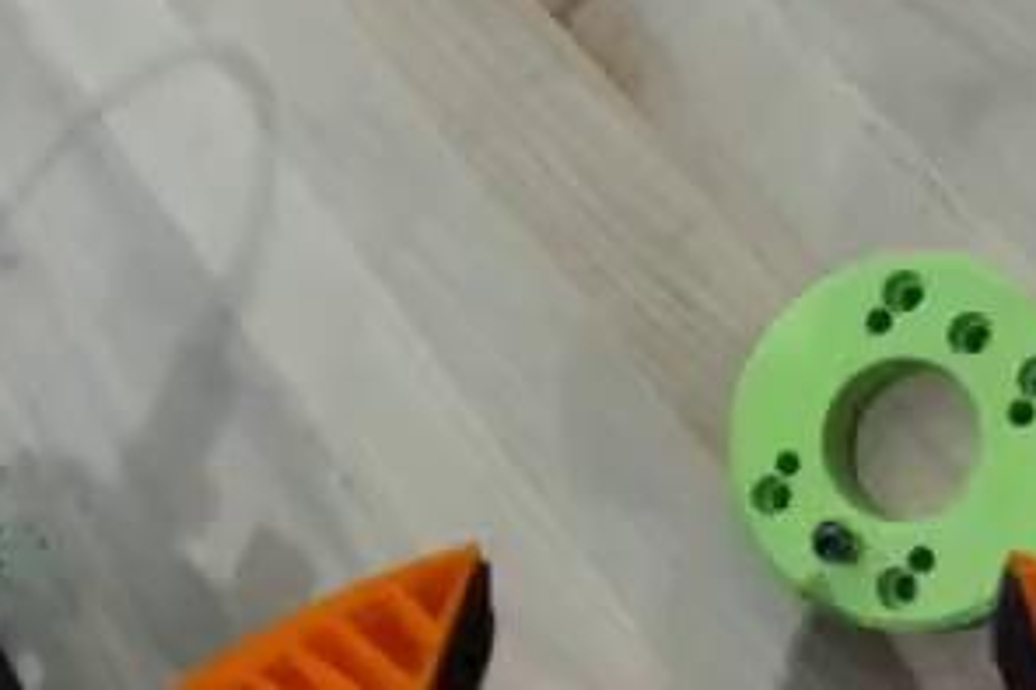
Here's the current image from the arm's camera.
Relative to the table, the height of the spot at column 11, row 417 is 0.00m.
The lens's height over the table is 0.31m.
